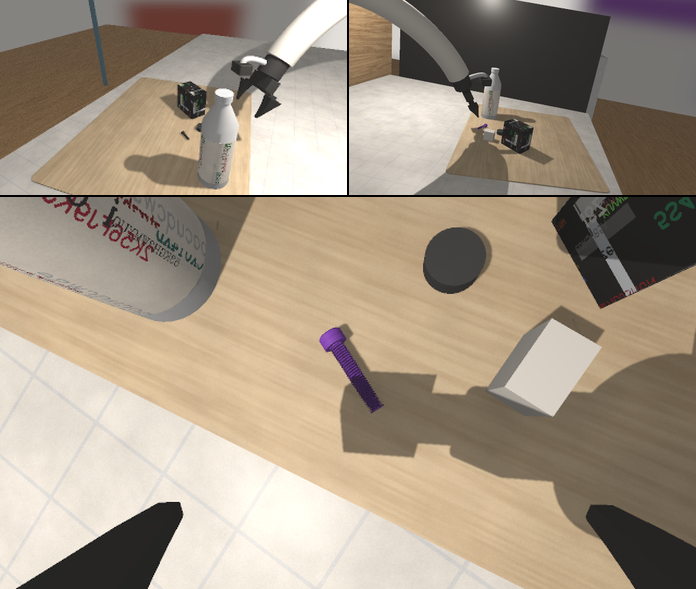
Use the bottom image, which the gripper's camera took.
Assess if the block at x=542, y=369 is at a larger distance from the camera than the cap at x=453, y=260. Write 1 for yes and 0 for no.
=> 0
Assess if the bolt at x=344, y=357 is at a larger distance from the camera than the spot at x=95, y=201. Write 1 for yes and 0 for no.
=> 1
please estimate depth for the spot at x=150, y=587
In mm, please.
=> 187 mm
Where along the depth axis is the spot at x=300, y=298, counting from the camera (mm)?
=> 180 mm
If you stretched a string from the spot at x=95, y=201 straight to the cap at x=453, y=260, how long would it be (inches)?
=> 5.5 in
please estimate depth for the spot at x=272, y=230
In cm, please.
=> 18.4 cm
